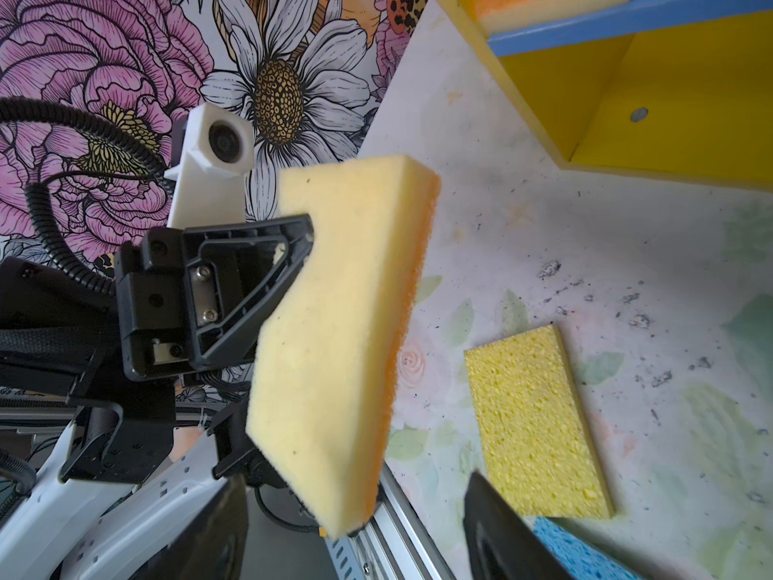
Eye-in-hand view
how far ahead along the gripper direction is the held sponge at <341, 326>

3.5 centimeters along the approach axis.

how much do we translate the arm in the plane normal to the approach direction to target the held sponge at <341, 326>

Just 0.3 centimeters to the left and 3.2 centimeters up.

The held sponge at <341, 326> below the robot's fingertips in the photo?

No.

